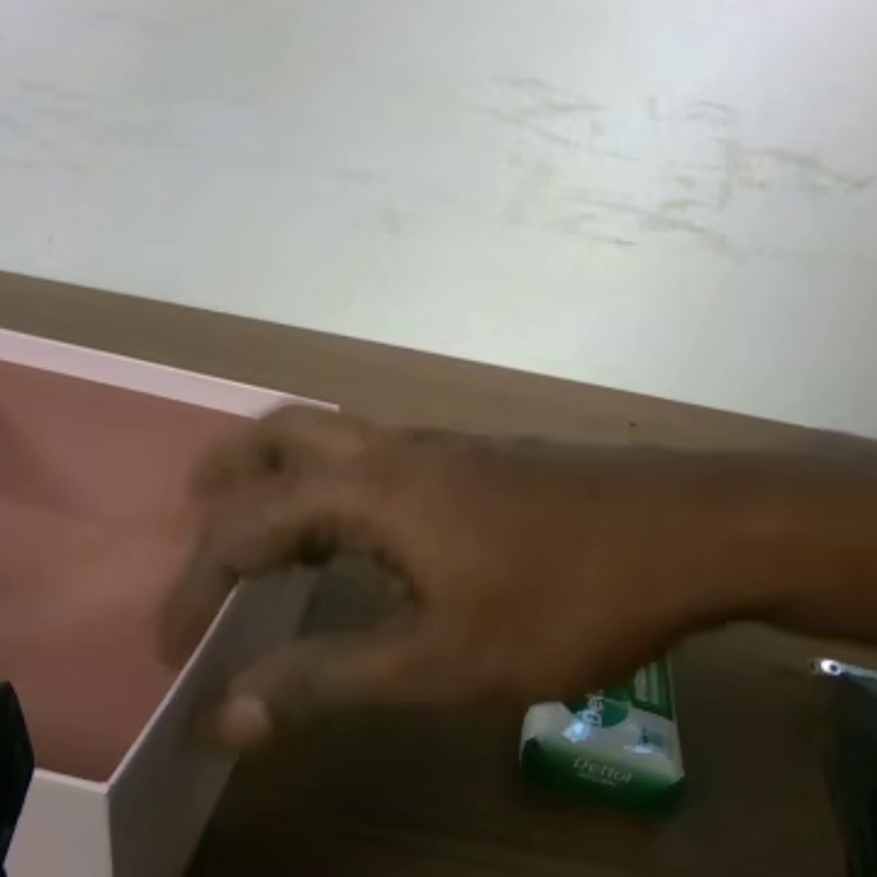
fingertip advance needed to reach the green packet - 141 mm
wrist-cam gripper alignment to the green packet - Right 68 mm, then down 146 mm
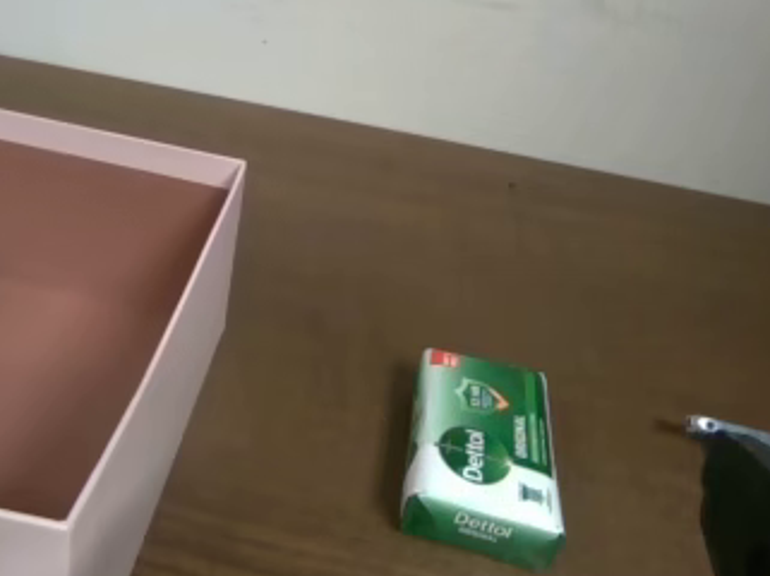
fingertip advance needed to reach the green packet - 145 mm
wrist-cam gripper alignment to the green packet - Right 69 mm, then down 144 mm
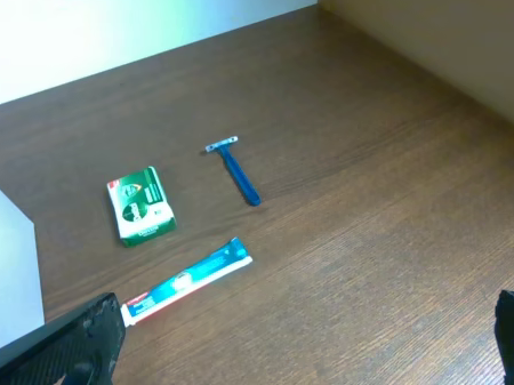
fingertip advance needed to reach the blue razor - 400 mm
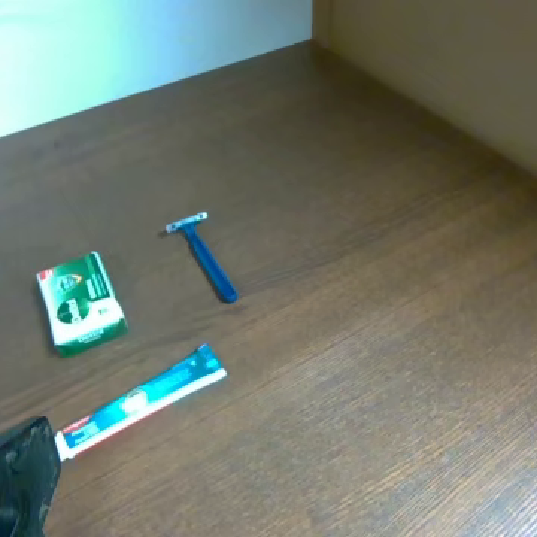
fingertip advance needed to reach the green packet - 277 mm
